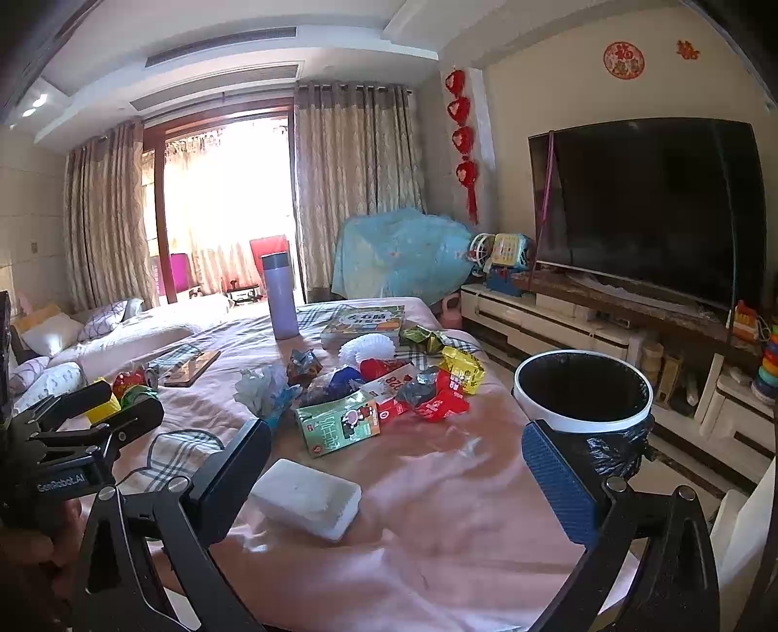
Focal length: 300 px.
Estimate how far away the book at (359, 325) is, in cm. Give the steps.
True span ~ 16.0 cm
Opposite edges: (325, 327), (401, 324)
Span in pixels = sqrt((401 - 325)**2 + (327 - 324)**2) = 76 px
Distance = focal length * true span / span in pixels = 300 * 16.0 / 76 = 63.2 cm
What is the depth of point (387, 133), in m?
2.358
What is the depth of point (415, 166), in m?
2.559
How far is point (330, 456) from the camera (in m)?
0.297
